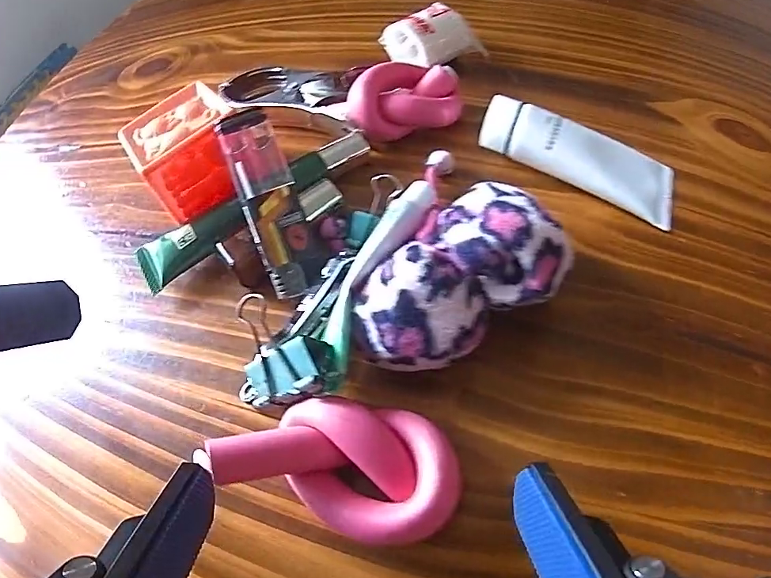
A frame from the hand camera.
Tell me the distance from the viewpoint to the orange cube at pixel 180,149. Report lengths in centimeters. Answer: ~19.7 cm
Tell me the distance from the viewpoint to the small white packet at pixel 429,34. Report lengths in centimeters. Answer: ~23.9 cm
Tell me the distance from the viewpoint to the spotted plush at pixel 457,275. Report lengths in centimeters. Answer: ~16.0 cm
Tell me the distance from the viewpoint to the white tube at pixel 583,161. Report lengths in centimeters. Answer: ~19.6 cm
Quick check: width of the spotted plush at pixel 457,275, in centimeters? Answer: ~4.4 cm
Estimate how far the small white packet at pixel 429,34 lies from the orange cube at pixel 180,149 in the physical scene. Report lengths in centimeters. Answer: ~15.6 cm
